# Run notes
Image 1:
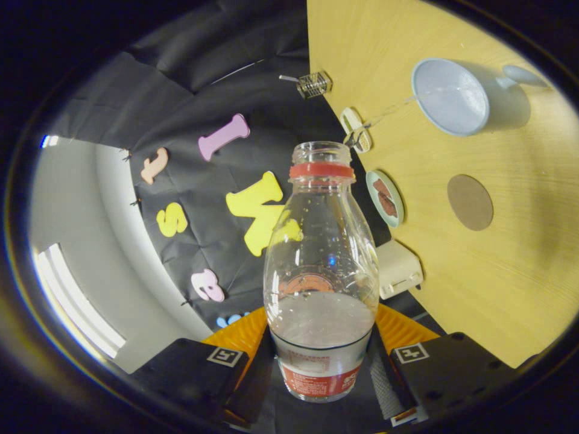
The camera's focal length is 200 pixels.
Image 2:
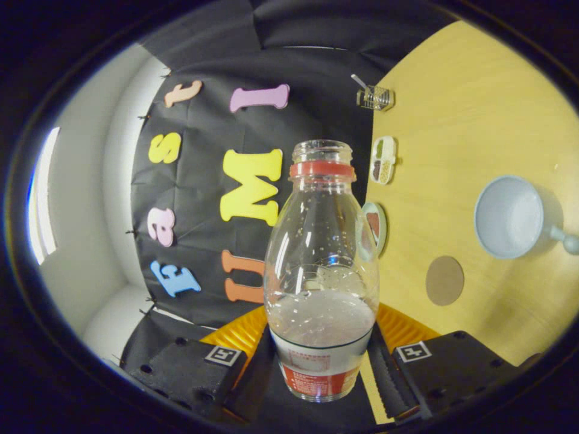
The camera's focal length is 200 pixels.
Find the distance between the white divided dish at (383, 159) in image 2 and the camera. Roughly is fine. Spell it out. Fifty centimetres.
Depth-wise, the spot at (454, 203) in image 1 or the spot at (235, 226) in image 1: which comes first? The spot at (454, 203) in image 1.
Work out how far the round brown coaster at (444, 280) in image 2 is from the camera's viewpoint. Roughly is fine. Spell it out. Twenty-three centimetres.
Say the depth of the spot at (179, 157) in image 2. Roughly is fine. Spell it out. Eighty-five centimetres.
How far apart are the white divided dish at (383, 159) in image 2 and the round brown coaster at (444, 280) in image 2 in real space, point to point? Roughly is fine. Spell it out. Forty-one centimetres.
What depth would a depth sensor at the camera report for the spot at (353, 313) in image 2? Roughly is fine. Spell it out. Eight centimetres.
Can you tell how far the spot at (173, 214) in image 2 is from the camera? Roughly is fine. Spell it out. Ninety centimetres.
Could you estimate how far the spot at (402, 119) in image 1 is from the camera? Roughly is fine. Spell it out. Twenty-six centimetres.
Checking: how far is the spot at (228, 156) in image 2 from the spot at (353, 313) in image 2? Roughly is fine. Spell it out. Eighty-seven centimetres.
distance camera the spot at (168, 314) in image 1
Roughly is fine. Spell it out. One hundred thirty centimetres.
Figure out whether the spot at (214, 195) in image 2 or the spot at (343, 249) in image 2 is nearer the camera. The spot at (343, 249) in image 2.
